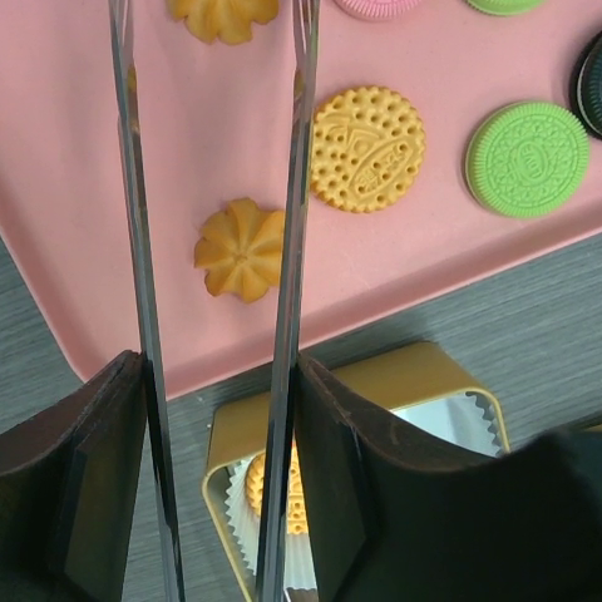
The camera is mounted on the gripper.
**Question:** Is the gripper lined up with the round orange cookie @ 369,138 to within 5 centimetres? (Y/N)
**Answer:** N.

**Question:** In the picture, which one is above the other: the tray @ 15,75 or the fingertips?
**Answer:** In the picture, the tray @ 15,75 is above the fingertips.

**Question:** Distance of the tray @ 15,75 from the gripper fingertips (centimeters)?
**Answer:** It's 14.4 centimetres.

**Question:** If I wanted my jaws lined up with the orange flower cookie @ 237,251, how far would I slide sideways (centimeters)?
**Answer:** Probably 0.7 centimetres to the right.

